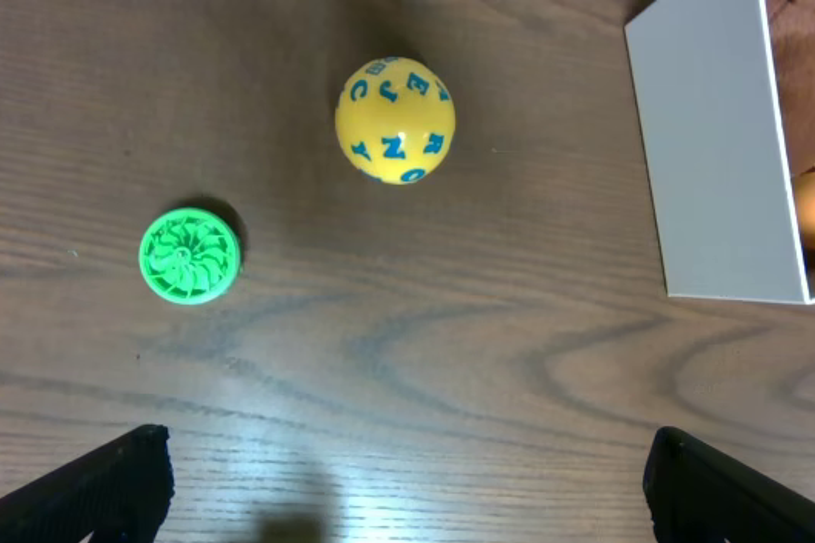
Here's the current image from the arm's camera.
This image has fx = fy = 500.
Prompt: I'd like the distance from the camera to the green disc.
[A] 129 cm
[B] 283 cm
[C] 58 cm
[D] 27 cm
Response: D

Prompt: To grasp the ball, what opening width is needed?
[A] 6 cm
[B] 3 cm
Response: A

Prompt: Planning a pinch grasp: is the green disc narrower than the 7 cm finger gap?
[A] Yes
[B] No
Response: A

